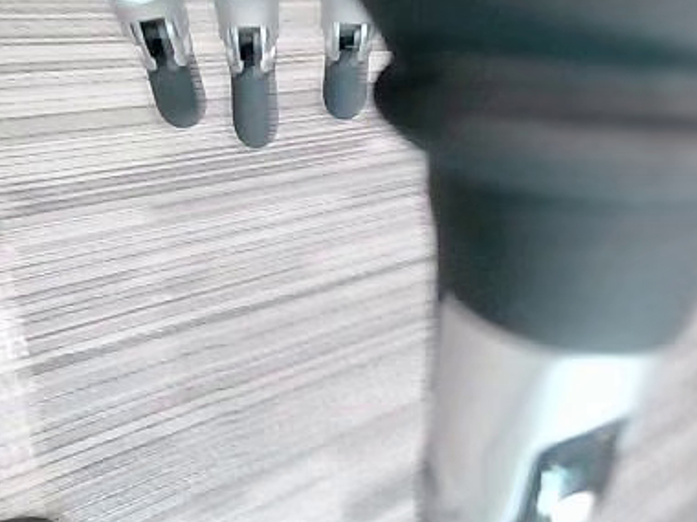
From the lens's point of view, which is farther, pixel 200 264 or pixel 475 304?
pixel 200 264

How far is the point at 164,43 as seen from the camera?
13.7 centimetres

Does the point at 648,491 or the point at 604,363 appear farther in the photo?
the point at 648,491

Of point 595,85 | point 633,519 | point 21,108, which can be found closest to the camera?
point 595,85

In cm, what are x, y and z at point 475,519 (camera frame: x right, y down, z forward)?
(1.7, 3.5, 8.3)

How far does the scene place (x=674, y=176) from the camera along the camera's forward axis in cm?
5.3

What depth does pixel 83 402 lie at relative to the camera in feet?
1.594

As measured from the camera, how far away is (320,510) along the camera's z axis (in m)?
0.611

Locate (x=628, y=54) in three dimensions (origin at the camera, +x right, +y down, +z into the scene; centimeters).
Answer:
(2.3, -1.7, 4.8)

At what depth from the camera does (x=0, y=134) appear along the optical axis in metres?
0.443

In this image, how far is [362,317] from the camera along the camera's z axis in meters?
0.654

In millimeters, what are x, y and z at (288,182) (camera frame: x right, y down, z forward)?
(-67, -88, 607)

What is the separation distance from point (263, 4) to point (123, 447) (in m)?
0.472

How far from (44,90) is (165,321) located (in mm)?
242

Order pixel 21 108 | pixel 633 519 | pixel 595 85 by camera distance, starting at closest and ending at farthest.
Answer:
1. pixel 595 85
2. pixel 21 108
3. pixel 633 519

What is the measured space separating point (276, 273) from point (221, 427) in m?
0.164

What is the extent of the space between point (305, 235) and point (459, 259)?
55.3 centimetres

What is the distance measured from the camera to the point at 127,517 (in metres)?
0.506

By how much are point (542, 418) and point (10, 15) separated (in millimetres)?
549

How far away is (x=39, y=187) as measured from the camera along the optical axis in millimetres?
462

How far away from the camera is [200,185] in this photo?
1.802 feet

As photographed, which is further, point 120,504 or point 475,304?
point 120,504

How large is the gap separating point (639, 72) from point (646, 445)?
100.4 cm
